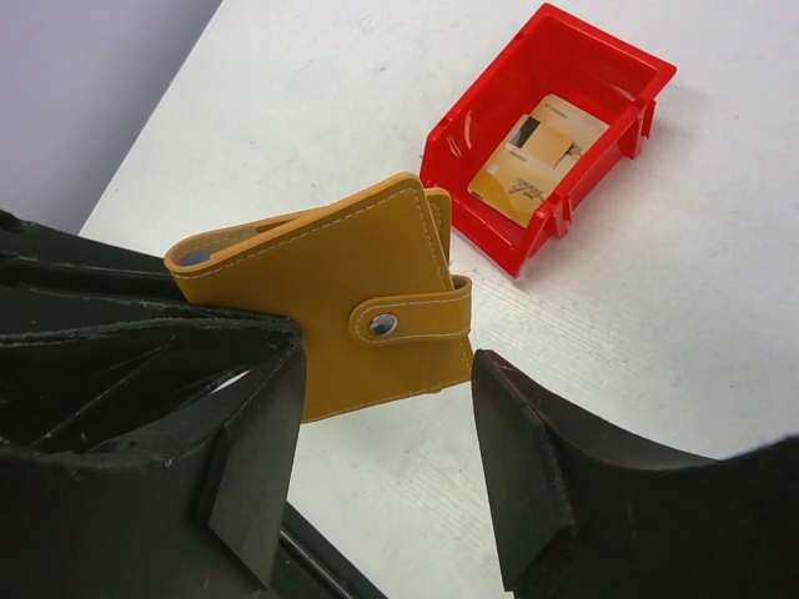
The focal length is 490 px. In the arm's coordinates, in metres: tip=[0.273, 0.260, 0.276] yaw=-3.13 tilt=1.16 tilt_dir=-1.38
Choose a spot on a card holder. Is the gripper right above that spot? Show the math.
Card holder: at (356, 267)
Spot straight below the gripper: (432, 374)
Gap right in the image ~ -0.004 m
Gap up in the image ~ 0.025 m
Image right, in the arm's axes = (cos(yaw), sin(yaw)) = (cos(-3.13), sin(-3.13)) = (-1.000, -0.012)
Image up, in the arm's axes = (-sin(yaw), cos(yaw)) = (0.012, -1.000)
Move = gap right * image right + gap up * image up = -0.004 * (-1.000, -0.012) + 0.025 * (0.012, -1.000) = (0.004, -0.025) m
Goal = tip + move = (0.273, 0.260) + (0.004, -0.025) = (0.277, 0.235) m
Length of the move = sqrt(0.004**2 + (-0.025)**2) = 0.025 m
Lined up (within 0.02 m)? 0.025 >= 0.02, so no
